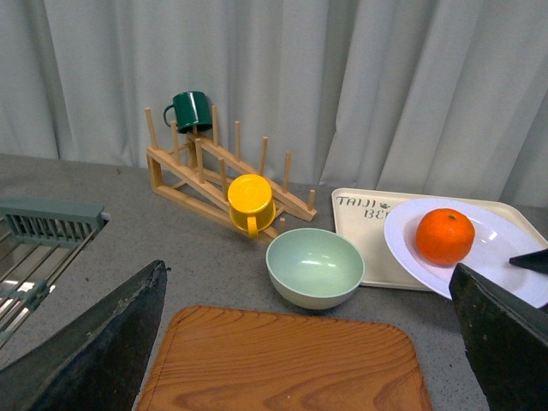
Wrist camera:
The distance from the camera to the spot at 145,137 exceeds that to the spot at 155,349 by 0.349 m.
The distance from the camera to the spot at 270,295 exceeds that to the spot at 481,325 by 0.401 m.
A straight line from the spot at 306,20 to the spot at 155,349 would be 0.557 m long.
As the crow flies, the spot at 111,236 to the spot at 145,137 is 0.269 m.
